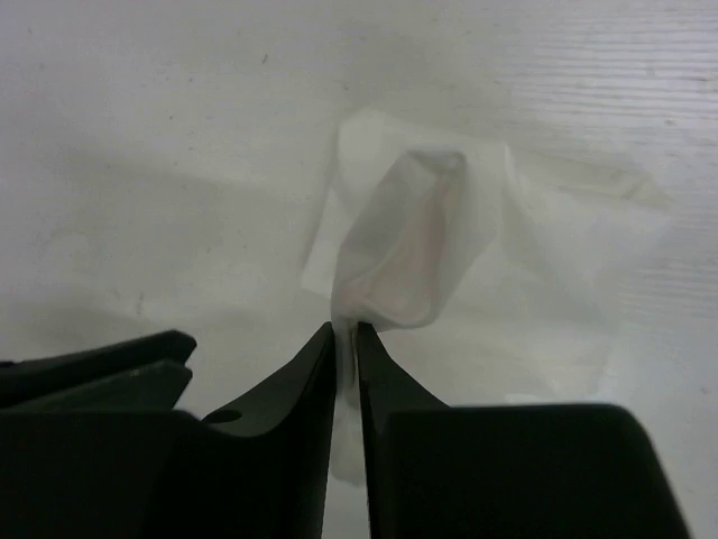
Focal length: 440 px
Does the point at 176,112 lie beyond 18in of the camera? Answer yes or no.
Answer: No.
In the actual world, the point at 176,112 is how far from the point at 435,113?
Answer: About 6.7in, straight-line.
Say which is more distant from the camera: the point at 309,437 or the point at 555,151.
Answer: The point at 555,151, I'd say.
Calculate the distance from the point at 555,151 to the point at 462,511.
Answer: Somewhere around 9.0in.
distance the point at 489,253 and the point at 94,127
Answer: 11.2in or so.
